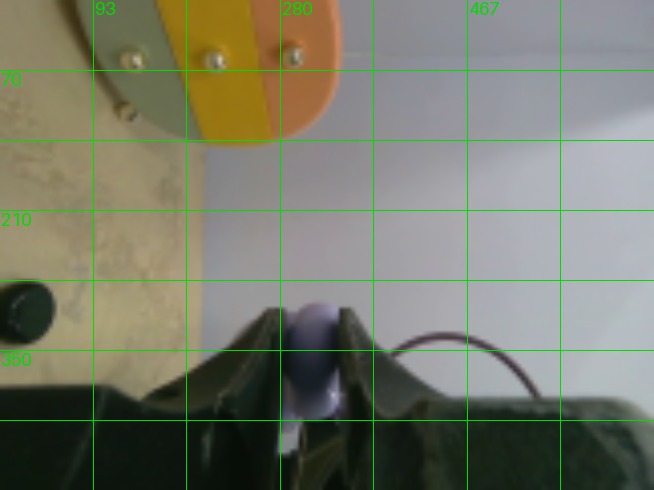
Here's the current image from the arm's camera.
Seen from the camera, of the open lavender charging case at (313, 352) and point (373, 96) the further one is point (373, 96).
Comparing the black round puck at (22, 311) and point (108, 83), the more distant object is point (108, 83).
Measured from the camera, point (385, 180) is 76.8 cm away.
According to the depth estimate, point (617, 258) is 76.7 cm from the camera.
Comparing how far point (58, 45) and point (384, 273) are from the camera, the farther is point (384, 273).
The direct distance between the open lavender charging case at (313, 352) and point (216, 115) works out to 36.5 cm.
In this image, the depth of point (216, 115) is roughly 42.8 cm.
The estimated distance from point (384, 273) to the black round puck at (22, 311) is 56.9 cm.
